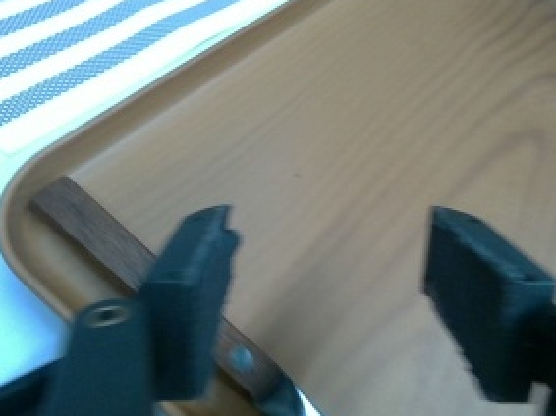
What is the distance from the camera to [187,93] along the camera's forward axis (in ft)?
0.623

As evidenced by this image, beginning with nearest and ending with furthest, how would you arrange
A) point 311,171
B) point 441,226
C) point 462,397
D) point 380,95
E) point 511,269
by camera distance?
point 511,269, point 441,226, point 462,397, point 311,171, point 380,95

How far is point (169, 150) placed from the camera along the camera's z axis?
173 mm

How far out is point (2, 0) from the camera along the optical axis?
20.9 cm

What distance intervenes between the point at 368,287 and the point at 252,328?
4.5 centimetres

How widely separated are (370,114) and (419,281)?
0.282ft

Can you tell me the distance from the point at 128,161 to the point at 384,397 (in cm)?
12.5

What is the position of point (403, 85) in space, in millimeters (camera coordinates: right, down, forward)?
(66, -64, 221)

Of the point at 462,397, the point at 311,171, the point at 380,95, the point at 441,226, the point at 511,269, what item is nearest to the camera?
the point at 511,269

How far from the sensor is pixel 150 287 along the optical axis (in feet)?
0.228

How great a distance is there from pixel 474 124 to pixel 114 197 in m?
0.173

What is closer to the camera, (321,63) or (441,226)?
(441,226)

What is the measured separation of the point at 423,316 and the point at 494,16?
22.4 cm

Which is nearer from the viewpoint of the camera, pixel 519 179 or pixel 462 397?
pixel 462 397

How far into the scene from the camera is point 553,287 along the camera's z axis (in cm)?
6.7

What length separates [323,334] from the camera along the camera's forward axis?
143 mm

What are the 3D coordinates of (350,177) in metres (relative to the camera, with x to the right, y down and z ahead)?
(0.031, -0.013, 0.181)

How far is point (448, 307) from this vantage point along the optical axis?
0.295ft

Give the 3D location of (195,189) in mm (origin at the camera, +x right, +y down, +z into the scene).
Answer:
(-32, -7, 165)

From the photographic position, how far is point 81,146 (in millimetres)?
161

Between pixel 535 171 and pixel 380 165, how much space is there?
0.267ft

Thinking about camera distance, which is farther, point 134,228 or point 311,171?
point 311,171

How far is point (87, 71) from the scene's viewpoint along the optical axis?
195 millimetres
